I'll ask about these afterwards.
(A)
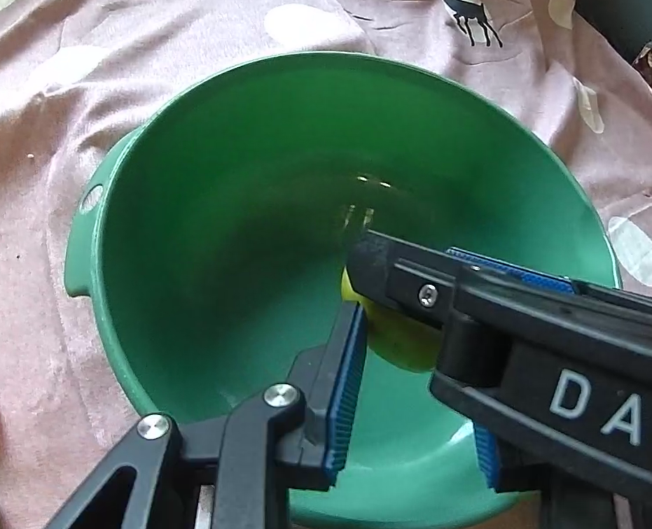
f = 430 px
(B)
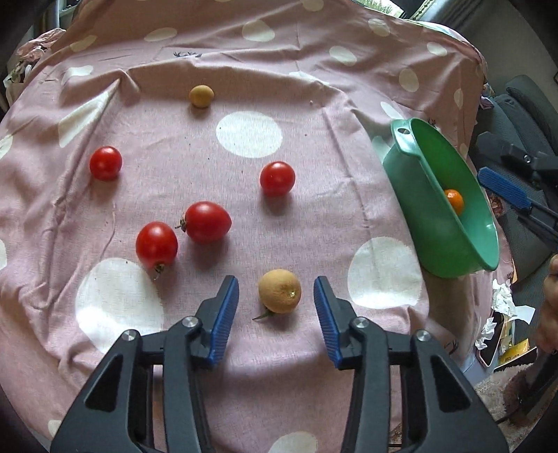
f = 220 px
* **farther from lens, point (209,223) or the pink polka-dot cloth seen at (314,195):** pink polka-dot cloth seen at (314,195)
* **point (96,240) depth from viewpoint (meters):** 0.11
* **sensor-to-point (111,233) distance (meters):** 0.12
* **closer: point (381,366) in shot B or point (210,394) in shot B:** point (381,366) in shot B
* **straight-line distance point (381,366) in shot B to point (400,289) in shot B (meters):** 0.12
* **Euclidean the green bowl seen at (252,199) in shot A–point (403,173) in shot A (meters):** 0.09
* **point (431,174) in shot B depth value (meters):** 0.14
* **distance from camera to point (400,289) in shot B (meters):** 0.15
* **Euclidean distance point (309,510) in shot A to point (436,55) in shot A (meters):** 0.36
